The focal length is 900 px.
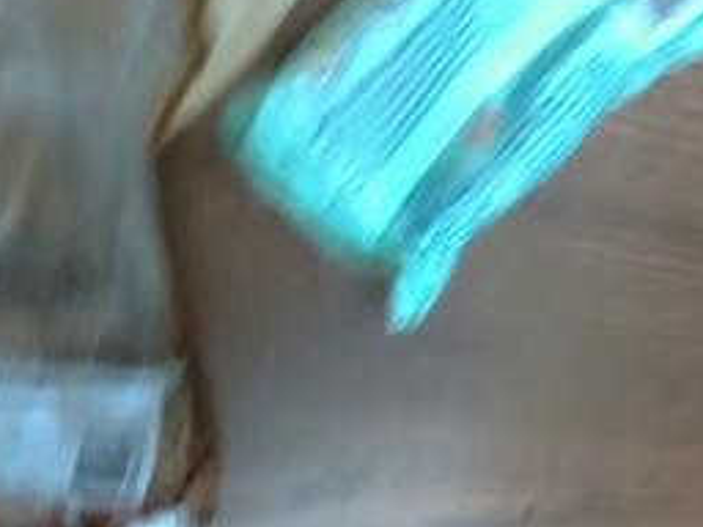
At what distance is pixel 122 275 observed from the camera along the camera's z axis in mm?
240

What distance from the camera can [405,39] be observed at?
0.200 metres

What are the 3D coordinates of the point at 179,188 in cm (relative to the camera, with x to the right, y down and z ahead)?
(-4.3, -1.9, 23.6)

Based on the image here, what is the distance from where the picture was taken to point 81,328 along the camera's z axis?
0.791 feet

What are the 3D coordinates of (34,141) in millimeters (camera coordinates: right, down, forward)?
(-77, -30, 232)

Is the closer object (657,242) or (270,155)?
(270,155)

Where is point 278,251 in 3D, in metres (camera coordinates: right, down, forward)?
(-0.019, -0.003, 0.241)

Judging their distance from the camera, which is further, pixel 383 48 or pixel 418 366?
pixel 418 366

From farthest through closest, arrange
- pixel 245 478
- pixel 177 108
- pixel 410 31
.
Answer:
pixel 245 478 > pixel 177 108 > pixel 410 31

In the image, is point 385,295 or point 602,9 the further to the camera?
point 385,295

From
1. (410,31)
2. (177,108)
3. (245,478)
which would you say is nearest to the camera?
(410,31)

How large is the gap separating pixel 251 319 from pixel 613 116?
0.111 metres

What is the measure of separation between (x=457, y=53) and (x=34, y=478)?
0.536 feet

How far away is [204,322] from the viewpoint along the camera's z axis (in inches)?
9.68

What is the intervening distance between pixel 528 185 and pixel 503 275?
37mm

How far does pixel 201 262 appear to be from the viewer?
24.2cm

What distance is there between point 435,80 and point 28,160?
0.104 m

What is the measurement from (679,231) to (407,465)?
102 mm

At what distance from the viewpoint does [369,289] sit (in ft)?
0.801

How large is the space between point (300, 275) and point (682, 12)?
116mm

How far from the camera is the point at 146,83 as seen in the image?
229 millimetres

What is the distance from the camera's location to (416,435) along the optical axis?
0.256 metres

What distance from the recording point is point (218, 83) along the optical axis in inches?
9.04
